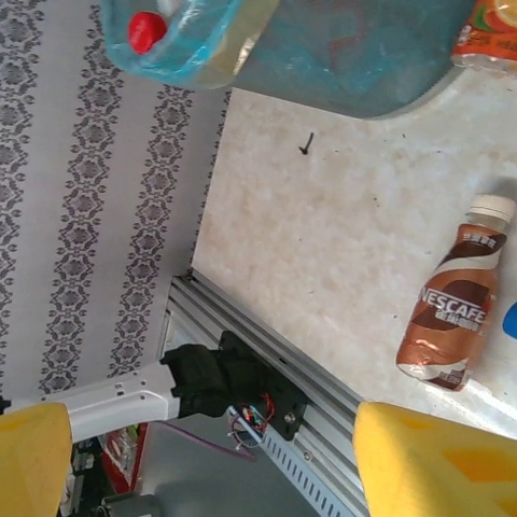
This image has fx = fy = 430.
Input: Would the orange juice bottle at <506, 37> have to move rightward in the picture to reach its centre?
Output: no
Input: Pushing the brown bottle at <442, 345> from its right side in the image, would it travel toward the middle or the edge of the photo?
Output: the middle
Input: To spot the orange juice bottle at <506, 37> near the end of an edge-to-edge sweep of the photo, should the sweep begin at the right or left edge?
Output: left
